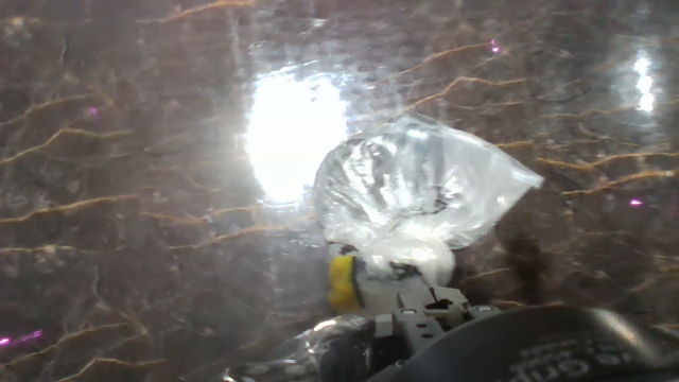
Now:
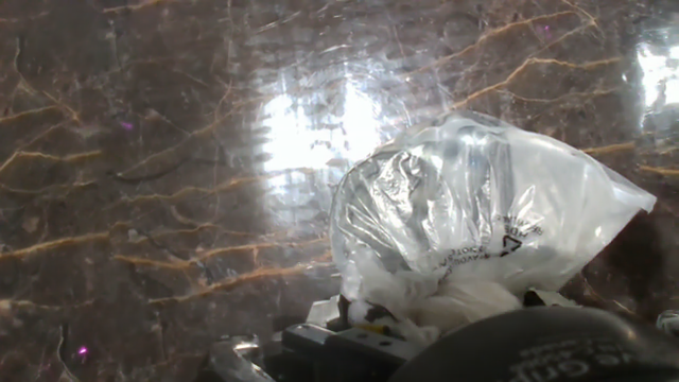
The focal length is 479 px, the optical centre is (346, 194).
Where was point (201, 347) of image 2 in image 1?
[210, 284]
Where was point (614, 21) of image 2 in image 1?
[521, 52]
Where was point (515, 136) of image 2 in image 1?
[445, 132]
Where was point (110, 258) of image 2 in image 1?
[138, 214]
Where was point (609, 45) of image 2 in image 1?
[517, 69]
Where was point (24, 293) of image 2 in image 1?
[67, 240]
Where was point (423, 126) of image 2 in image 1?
[383, 122]
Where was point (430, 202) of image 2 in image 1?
[386, 175]
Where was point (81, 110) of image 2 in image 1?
[115, 98]
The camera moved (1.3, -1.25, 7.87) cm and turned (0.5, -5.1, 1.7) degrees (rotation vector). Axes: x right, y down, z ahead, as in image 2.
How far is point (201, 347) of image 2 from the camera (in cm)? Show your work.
In image 1: (210, 284)
Lens distortion: small
With the camera's turn undone = (210, 284) rotated by (-0.5, 5.1, -1.7) degrees = (258, 290)
Shift in x = 258 - 201 = 57 px
Pixels from centre = 258 - 346 = -88 px
Depth = (focal length × move right - pixels from centre × move ahead) / shift = (479 × 1.3 - (-88) × 7.87) / 57 = (622.7 - (-692.56)) / 57 = 1315.26 / 57 = 23.1 cm
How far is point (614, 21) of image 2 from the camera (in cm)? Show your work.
In image 1: (521, 52)
Lens distortion: small
With the camera's turn undone = (521, 52) rotated by (-0.5, 5.1, -1.7) degrees = (566, 45)
Shift in x = 566 - 614 = -48 px
Pixels from centre = 566 - 346 = 220 px
Depth = (focal length × move right - pixels from centre × move ahead) / shift = (479 × 1.3 - 220 × 7.87) / (-48) = (622.7 - 1731.4) / (-48) = -1108.7 / (-48) = 23.1 cm
